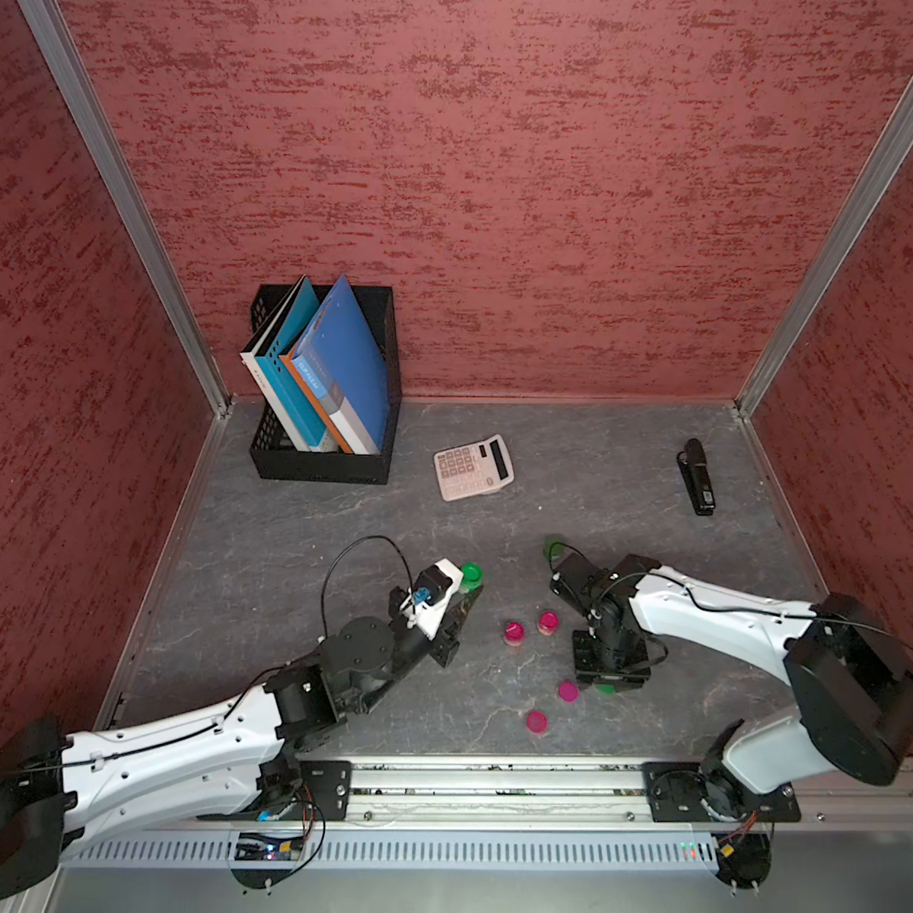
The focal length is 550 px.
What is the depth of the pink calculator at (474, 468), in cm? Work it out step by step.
Actual size ≈ 15.2 cm
Edge pixels: (437, 478), (512, 459)
Size in the image = √((512 − 437)² + (478 − 459)²) = 77 px
Distance from the camera = focal length × actual size ÷ size in the image = 550 × 15.2 ÷ 77 = 108.6 cm
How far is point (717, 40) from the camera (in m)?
0.74
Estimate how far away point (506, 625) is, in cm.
89.6
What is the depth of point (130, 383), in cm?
93.8
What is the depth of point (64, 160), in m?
0.78
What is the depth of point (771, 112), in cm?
81.4
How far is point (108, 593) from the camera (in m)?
0.88
